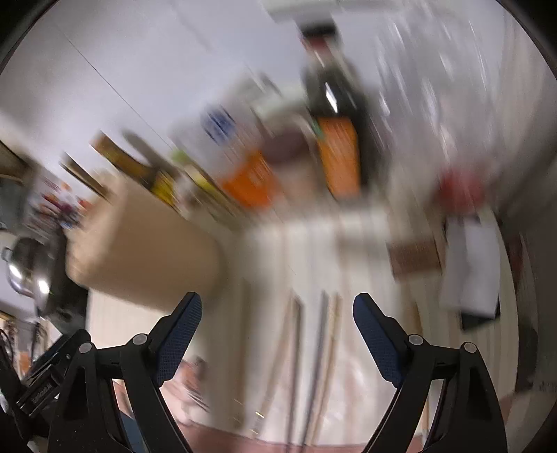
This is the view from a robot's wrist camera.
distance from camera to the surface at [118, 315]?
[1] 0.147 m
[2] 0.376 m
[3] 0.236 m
2
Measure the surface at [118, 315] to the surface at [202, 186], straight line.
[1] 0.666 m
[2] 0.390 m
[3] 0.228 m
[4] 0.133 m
2
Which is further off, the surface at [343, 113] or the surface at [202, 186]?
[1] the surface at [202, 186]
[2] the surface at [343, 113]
1
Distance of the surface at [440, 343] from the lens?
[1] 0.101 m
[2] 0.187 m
2
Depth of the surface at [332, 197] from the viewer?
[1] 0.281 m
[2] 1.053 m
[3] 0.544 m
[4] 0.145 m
1
